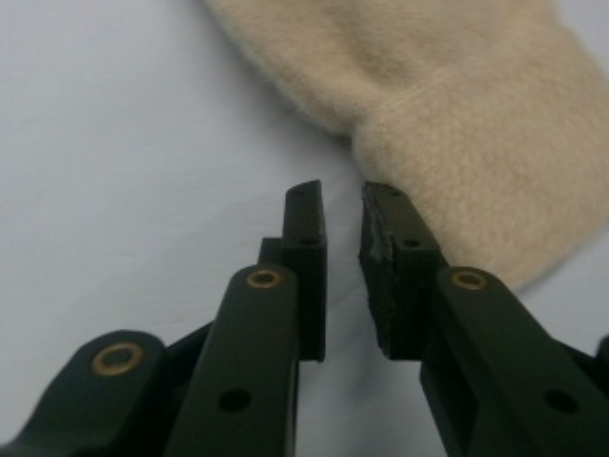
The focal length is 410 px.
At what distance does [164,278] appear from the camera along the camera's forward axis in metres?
0.11

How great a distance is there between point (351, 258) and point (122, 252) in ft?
0.20

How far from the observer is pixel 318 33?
0.11 meters

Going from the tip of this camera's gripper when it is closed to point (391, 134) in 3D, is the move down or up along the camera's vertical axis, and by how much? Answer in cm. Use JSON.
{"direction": "up", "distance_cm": 2.6}

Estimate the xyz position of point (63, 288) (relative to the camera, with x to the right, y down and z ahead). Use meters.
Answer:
(-0.063, 0.016, 0.109)

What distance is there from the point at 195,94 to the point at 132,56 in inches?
0.96

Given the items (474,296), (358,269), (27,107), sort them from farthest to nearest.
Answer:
(27,107) → (358,269) → (474,296)

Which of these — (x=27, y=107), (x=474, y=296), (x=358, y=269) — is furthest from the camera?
(x=27, y=107)

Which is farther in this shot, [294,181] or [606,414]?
[294,181]

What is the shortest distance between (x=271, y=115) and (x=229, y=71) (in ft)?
0.07

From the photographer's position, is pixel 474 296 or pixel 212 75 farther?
pixel 212 75

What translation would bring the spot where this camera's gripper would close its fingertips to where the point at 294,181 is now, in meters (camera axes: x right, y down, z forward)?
(-0.016, -0.015, 0.003)

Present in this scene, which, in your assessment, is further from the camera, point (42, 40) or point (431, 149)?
point (42, 40)

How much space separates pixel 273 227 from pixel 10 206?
0.237ft

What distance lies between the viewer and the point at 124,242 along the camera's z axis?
11.3cm

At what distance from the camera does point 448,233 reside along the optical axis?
0.328 ft

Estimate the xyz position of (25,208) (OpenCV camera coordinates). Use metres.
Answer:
(-0.077, -0.005, 0.115)

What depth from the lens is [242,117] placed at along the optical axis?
125mm

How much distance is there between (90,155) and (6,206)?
0.085ft

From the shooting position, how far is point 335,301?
103 mm

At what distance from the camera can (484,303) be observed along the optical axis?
67 millimetres

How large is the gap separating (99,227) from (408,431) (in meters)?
0.10

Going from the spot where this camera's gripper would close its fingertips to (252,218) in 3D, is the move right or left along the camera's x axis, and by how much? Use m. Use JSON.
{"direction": "left", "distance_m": 0.028}

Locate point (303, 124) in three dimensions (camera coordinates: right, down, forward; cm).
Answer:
(0.0, -2.9, 11.5)

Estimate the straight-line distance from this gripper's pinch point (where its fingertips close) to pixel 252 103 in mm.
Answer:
51

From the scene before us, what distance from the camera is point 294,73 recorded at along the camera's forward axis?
0.11m

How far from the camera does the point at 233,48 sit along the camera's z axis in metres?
0.13
